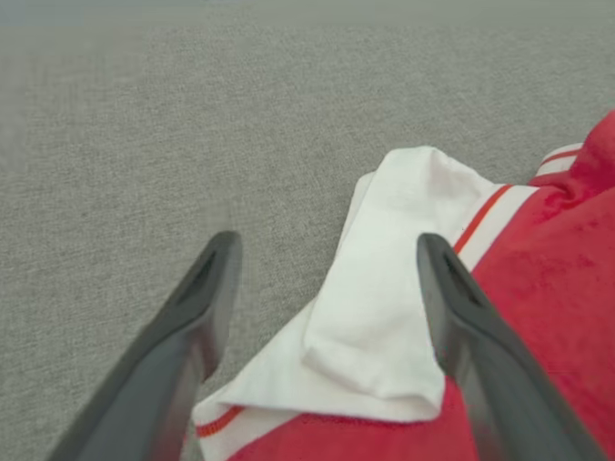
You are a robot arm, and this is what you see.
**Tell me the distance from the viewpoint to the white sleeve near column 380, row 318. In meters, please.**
That's 0.144m.

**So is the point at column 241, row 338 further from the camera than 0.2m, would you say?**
No

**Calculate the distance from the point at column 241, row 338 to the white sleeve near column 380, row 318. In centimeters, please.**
~4.9cm

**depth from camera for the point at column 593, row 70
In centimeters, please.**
Somewhere near 27.6cm.

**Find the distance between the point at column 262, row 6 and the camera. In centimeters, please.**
About 32.4cm.

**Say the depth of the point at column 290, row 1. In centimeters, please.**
Depth: 33.1cm.

